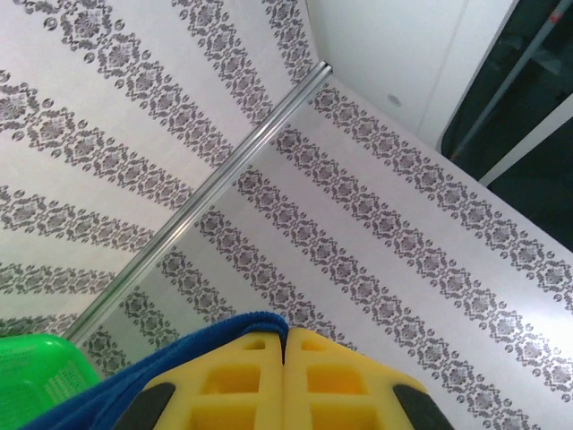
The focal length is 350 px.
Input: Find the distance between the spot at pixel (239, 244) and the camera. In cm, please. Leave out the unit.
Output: 81.7
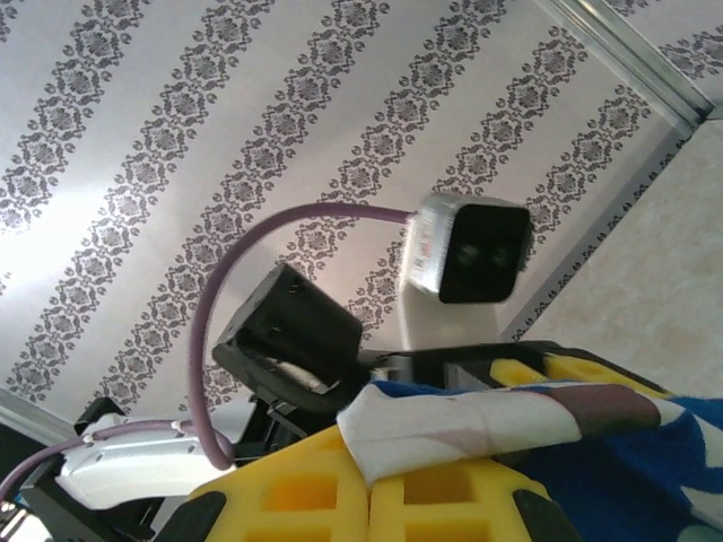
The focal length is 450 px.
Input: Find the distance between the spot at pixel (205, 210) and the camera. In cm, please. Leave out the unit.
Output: 68.5
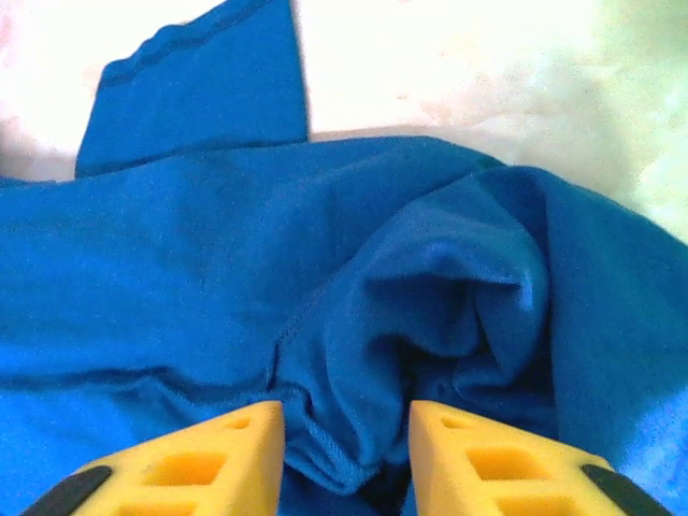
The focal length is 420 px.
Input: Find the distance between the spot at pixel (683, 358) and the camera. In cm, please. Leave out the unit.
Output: 10.1
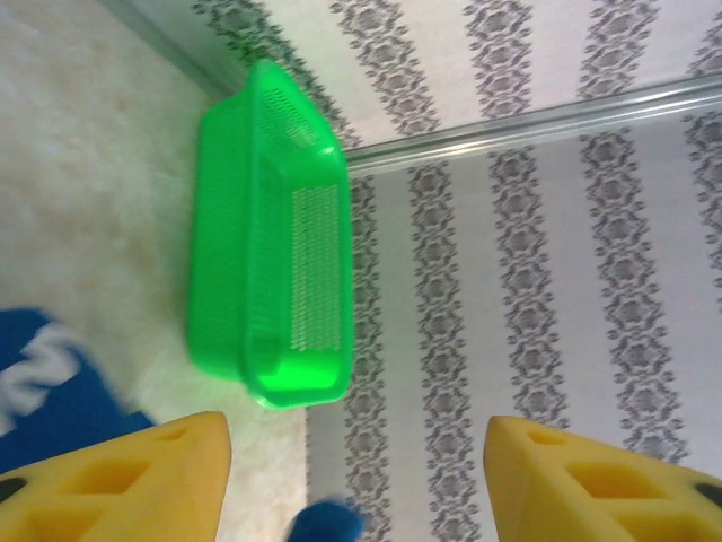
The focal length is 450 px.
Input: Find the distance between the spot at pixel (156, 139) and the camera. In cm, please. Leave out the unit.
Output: 44.1
